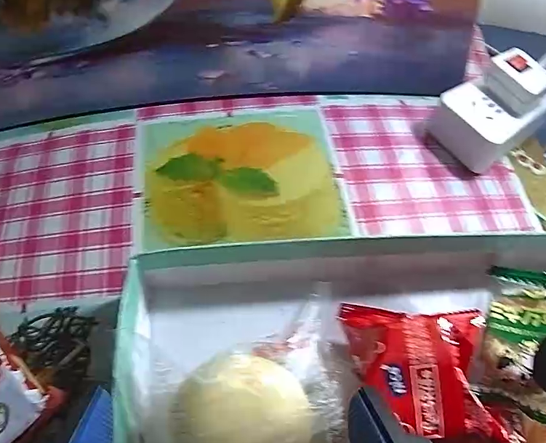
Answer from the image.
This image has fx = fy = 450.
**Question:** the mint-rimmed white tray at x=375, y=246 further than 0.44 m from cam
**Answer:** no

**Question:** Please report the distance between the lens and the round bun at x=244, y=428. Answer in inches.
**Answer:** roughly 5.7 in

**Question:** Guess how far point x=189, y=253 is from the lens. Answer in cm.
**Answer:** roughly 19.6 cm

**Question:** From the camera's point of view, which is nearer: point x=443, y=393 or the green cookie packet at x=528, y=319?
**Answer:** point x=443, y=393

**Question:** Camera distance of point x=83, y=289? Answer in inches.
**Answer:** roughly 8.4 in

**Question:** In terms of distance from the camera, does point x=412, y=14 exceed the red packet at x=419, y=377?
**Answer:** yes

